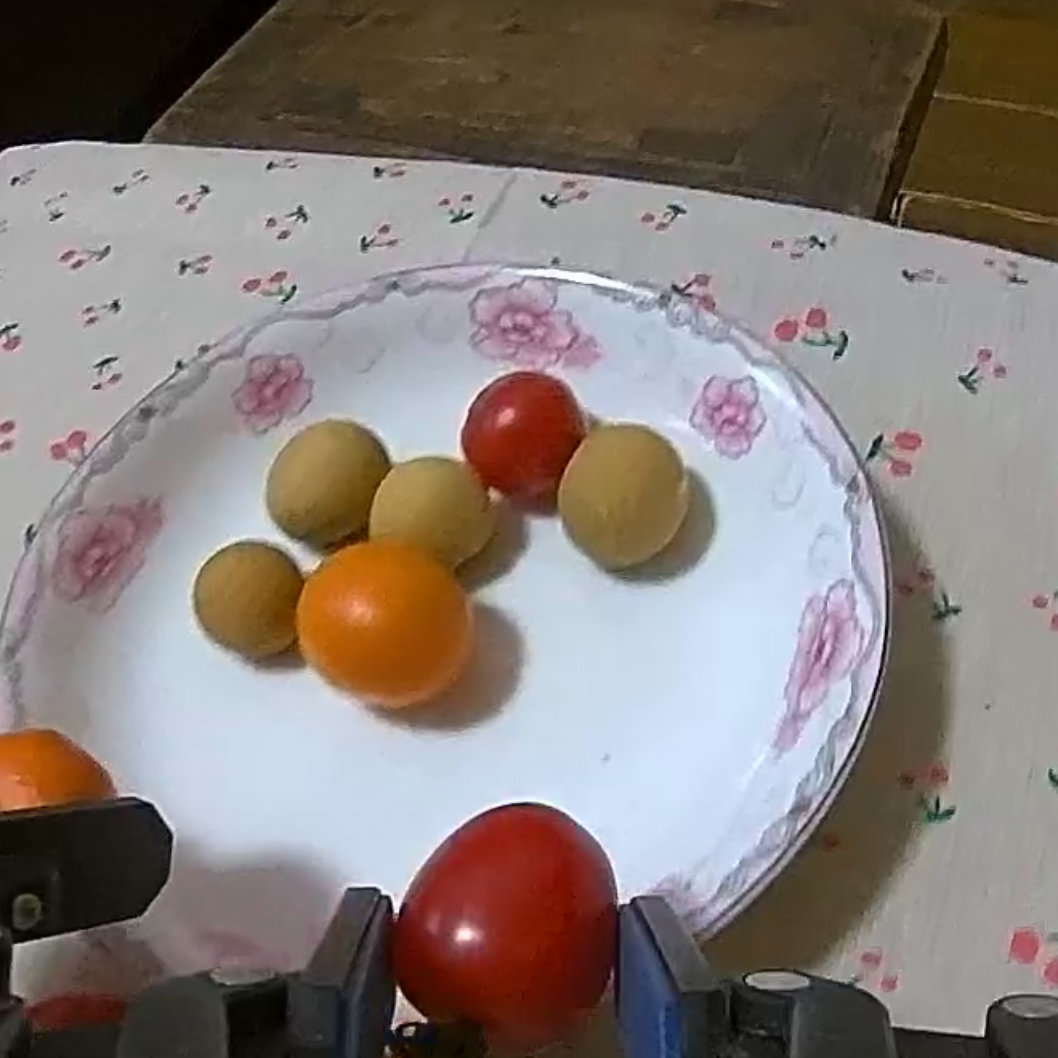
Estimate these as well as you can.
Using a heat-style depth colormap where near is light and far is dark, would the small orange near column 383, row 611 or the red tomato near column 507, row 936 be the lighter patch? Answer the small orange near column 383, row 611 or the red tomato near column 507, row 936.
The red tomato
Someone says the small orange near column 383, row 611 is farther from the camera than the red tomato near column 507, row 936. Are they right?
Yes
